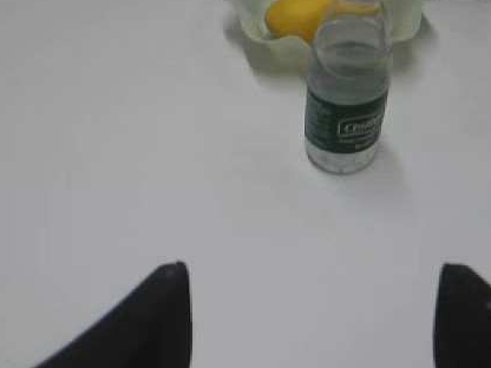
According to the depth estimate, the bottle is 39 cm from the camera.
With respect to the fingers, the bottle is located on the right.
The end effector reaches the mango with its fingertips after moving 1 cm left, 0 cm up and 45 cm forward.
